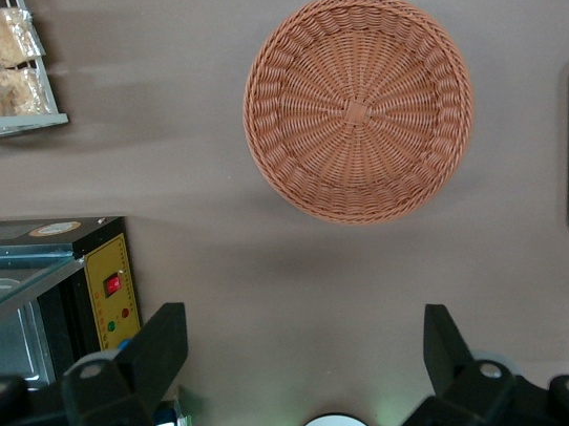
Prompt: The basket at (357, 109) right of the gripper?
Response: yes

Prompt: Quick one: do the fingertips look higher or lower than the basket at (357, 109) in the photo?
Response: lower

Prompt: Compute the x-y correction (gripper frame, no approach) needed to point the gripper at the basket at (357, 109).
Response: right: 4.0 cm, then up: 8.1 cm

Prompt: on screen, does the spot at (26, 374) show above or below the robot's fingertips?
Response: below

